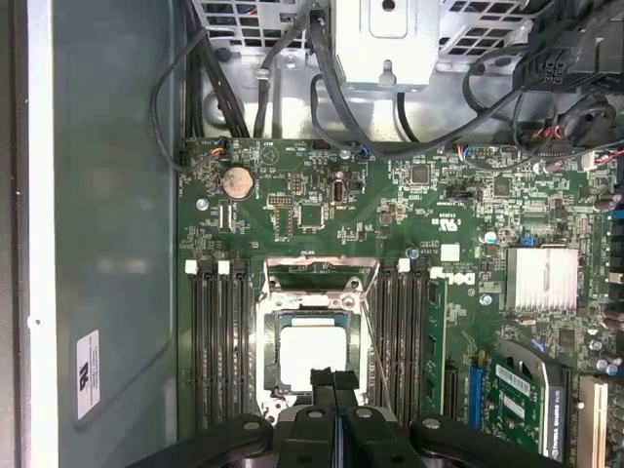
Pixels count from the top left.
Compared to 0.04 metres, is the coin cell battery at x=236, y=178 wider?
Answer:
no
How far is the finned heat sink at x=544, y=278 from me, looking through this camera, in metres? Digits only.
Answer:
0.262
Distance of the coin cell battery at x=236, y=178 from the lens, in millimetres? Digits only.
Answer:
253
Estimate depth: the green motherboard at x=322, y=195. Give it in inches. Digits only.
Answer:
10.3
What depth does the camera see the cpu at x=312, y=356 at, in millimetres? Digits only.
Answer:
257
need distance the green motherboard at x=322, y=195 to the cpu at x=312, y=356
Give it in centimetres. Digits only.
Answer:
10.8
